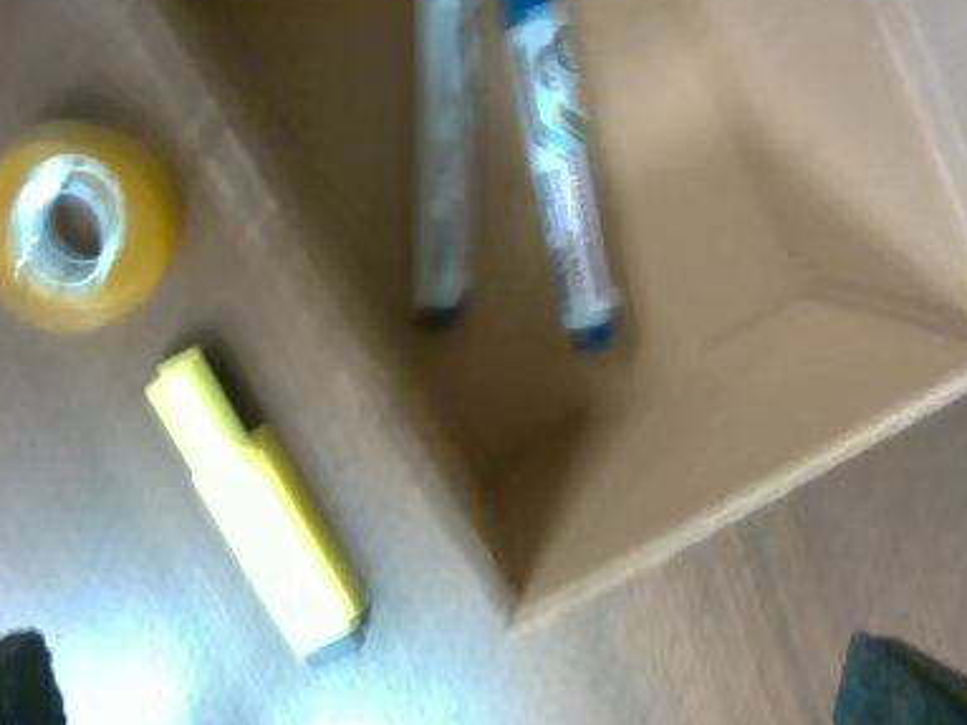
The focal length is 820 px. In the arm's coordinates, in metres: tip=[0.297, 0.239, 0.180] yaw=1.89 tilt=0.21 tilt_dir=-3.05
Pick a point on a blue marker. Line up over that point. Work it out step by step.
Blue marker: pixel (546, 74)
Where the gripper would land: (433, 354)
Offset right in the image ≈ 0.036 m
Offset up in the image ≈ 0.089 m
Image right, in the arm's axes = (cos(yaw), sin(yaw)) = (cos(1.89), sin(1.89)) = (-0.314, 0.949)
Image up, in the arm's axes = (-sin(yaw), cos(yaw)) = (-0.949, -0.314)
Move = offset right × image right + offset up × image up = 0.036 × (-0.314, 0.949) + 0.089 × (-0.949, -0.314) = (-0.096, 0.006) m
New position = tip + move = (0.297, 0.239) + (-0.096, 0.006) = (0.201, 0.245) m
Distance to move = √((-0.096)² + 0.006²) = 0.096 m
Lined up already (within 0.02 m)? 0.096 ≥ 0.02, so no
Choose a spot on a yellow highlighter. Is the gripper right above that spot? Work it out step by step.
Yellow highlighter: pixel (248, 486)
Where the gripper would land: (433, 354)
Offset right in the image ≈ -0.061 m
Offset up in the image ≈ -0.042 m
Image right, in the arm's axes = (cos(yaw), sin(yaw)) = (cos(1.89), sin(1.89)) = (-0.314, 0.949)
Image up, in the arm's axes = (-sin(yaw), cos(yaw)) = (-0.949, -0.314)
Move = offset right × image right + offset up × image up = -0.061 × (-0.314, 0.949) + (-0.042) × (-0.949, -0.314) = (0.059, -0.045) m
New position = tip + move = (0.297, 0.239) + (0.059, -0.045) = (0.356, 0.194) m
Distance to move = √(0.059² + (-0.045)²) = 0.074 m
Lined up (within 0.02 m)? 0.074 ≥ 0.02, so no
